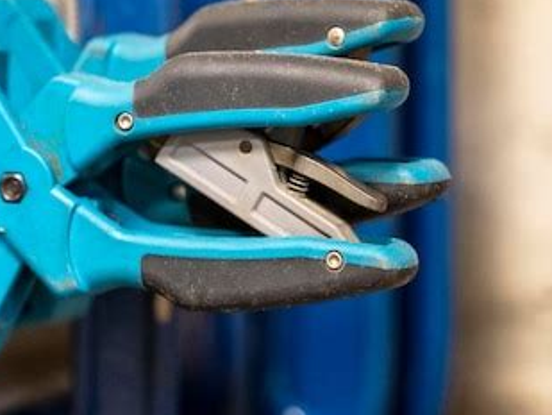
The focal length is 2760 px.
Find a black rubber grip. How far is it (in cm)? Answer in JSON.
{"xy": [259, 281], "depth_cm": 79.2}
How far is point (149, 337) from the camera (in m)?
1.010
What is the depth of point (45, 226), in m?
0.841
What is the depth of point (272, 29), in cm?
81.7
